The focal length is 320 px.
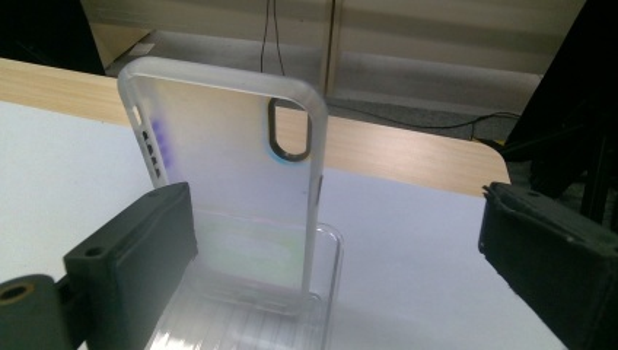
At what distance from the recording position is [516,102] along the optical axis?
1591 mm

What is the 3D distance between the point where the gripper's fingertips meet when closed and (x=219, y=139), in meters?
0.049

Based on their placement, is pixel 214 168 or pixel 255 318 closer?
pixel 214 168

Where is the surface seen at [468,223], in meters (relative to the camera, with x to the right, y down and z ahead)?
(0.125, 0.039, 0.247)

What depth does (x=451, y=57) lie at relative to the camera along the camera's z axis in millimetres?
1305

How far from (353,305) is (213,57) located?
185.9cm

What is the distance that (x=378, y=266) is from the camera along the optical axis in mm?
219

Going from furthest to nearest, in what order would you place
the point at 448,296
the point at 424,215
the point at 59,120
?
the point at 59,120 → the point at 424,215 → the point at 448,296

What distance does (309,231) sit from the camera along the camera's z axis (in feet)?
0.507

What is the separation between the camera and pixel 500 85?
1.677m

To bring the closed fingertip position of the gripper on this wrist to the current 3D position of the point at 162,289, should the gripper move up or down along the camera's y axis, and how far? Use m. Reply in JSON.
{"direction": "down", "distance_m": 0.021}

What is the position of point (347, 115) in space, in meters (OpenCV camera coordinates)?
(0.183, -0.273, 1.482)

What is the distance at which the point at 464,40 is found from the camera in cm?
124.4

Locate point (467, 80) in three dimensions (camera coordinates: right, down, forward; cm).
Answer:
(85.3, -50.3, 169.5)

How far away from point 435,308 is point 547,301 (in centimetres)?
14.5

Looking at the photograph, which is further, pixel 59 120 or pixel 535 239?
pixel 59 120

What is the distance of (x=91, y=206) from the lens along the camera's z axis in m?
0.244

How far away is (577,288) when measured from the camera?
0.063 m

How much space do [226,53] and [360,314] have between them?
6.189 feet

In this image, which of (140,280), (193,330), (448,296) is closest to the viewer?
(140,280)

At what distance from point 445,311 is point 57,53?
1501mm

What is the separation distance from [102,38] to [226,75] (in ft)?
6.524

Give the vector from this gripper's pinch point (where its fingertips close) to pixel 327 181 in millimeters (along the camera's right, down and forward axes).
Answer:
(7, -1, 158)

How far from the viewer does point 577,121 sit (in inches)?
39.72

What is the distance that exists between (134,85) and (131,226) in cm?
6.3

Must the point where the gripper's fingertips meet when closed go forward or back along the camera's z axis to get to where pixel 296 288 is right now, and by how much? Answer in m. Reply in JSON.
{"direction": "forward", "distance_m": 0.088}

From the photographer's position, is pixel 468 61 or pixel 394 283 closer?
pixel 394 283
